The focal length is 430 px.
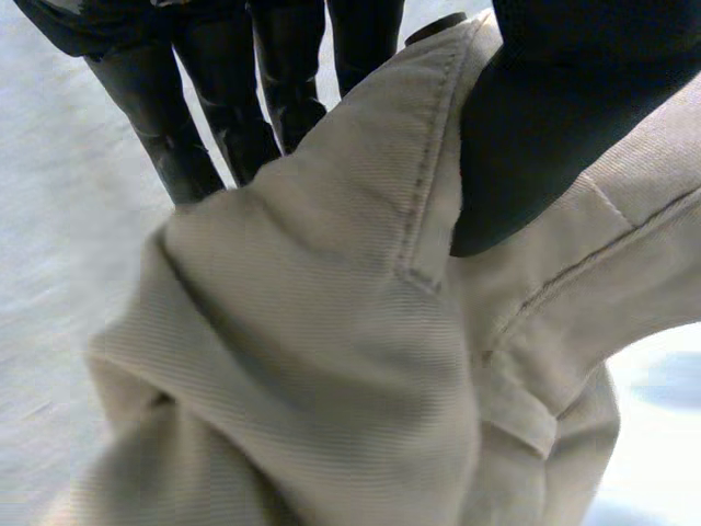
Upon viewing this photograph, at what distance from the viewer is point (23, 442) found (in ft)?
1.59

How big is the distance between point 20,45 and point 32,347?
36.0cm

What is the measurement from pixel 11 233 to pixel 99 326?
143mm

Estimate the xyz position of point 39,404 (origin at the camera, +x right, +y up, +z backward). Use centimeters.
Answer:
(-36.3, -16.1, -49.6)

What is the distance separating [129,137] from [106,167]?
5.1 cm

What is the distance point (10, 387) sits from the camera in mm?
483

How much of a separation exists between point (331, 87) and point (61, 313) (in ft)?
1.74

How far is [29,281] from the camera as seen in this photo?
498 mm

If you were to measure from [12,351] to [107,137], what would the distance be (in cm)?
28.1

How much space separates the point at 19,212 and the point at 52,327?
0.14 m

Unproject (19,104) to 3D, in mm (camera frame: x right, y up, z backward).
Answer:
(-394, 192, -506)

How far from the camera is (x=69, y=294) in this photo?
0.52 m

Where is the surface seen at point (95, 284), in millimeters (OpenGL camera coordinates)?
(-320, -22, -534)

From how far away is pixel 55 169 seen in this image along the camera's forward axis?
1.705 feet

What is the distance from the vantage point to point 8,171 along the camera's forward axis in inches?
19.52

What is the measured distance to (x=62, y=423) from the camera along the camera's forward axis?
506 mm

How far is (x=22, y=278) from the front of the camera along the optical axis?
49.6cm

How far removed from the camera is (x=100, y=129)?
1.799ft
